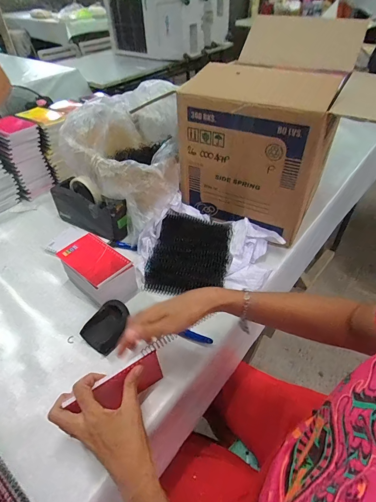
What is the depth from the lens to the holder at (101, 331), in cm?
52.8
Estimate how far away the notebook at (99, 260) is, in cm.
56.6
